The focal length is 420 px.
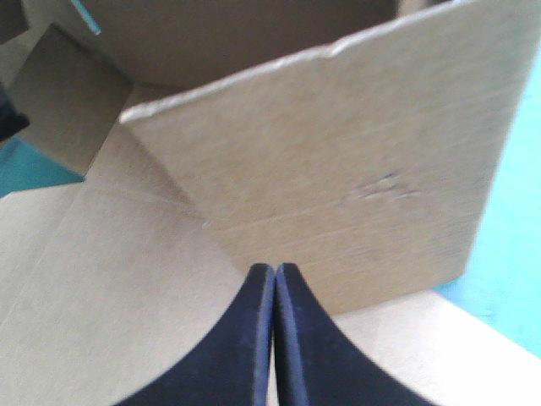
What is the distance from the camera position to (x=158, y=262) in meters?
0.311

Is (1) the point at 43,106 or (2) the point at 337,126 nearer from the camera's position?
(2) the point at 337,126

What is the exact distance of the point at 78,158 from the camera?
1.199ft

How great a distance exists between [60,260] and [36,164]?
0.307 feet

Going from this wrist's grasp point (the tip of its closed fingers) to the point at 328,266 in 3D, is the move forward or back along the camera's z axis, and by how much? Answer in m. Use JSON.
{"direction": "forward", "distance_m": 0.069}

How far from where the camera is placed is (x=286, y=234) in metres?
0.161

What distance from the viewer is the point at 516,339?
0.222m

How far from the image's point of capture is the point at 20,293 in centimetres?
34.3

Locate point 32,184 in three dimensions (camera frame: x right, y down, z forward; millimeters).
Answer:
(-216, 1, 385)

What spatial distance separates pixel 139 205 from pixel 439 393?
0.802 feet

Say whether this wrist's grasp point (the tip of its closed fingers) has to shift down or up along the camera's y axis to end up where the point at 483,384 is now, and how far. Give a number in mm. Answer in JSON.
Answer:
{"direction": "down", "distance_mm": 71}

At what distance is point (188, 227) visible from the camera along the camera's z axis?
0.315 m

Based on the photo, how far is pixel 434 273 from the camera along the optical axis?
223mm

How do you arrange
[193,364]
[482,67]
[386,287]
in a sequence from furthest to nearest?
[386,287] > [482,67] > [193,364]

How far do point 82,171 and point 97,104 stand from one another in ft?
0.199

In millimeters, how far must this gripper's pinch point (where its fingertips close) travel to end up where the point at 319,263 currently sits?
68

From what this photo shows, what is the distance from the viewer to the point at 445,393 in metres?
0.221

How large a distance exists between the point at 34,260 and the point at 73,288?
54 mm

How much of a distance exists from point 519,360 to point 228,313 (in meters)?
0.197

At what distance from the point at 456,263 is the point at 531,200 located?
0.237ft

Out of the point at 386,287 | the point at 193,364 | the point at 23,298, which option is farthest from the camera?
the point at 23,298

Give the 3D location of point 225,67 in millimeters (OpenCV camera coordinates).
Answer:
(-33, -85, 308)

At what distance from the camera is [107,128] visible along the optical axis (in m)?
0.381

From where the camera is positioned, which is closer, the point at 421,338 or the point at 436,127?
the point at 436,127

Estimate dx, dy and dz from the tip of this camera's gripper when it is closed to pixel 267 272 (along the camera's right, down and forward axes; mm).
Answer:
(-2, -9, -13)

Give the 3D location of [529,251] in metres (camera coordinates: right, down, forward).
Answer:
(0.146, 0.038, 0.236)

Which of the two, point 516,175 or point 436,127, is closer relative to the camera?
point 436,127
